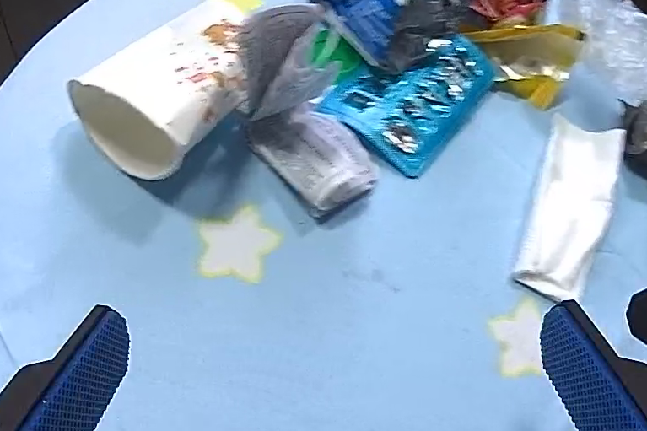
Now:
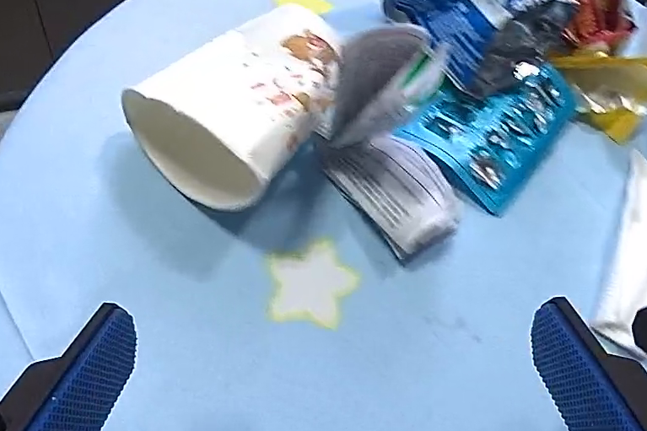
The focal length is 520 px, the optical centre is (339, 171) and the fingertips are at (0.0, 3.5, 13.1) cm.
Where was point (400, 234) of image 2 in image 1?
[313, 193]
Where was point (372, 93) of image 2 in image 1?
[277, 68]
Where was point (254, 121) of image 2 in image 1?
[174, 97]
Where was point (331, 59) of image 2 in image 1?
[245, 42]
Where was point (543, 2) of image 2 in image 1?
out of view
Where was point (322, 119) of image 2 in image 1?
[242, 97]
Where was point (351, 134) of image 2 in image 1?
[264, 107]
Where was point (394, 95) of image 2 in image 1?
[291, 66]
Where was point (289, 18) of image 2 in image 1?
[213, 11]
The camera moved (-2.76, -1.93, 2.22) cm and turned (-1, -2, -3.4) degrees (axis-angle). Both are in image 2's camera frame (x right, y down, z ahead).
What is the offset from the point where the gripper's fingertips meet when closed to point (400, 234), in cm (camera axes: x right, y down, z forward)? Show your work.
Same point in image 1: (313, 193)
Lens distortion: small
With the camera's turn undone = (313, 193) rotated by (1, 2, 3.4) degrees = (330, 183)
Shift in x = 330 − 400 = -70 px
Pixels from centre = 330 − 339 = -9 px
Depth = (focal length × move right − pixels from centre × move ahead) / shift = (520 × (-2.76) − (-9) × 2.22) / (-70) = (-1435.2 − (-19.98)) / (-70) = -1415.22 / (-70) = 20.2 cm
Right of the camera = (x − centre x) × depth / focal length = (400 − 339) × 20.2 / 520 = 2.4 cm
Down from the camera = (y − centre y) × depth / focal length = (234 − 171) × 20.2 / 520 = 2.4 cm
From the fingertips = (right, down, depth) − fingertips = (2.4, 2.4, 20.2) − (0.0, 3.5, 13.1) = (2.4, -1.1, 7.1) cm
Between the fingers? no
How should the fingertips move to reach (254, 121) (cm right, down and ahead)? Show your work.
Same point in image 1: (174, 97)
Lens distortion: too large to triangulate
Depth by eye ≈ 18.1 cm
Right of the camera = (x − centre x) × depth / focal length = (254 − 339) × 18.1 / 520 = -3.0 cm
Down from the camera = (y − centre y) × depth / focal length = (121 − 171) × 18.1 / 520 = -1.7 cm
From the fingertips = (right, down, depth) − fingertips = (-3.0, -1.7, 18.1) − (0.0, 3.5, 13.1) = (-3.0, -5.2, 5.0) cm
Between the fingers? no
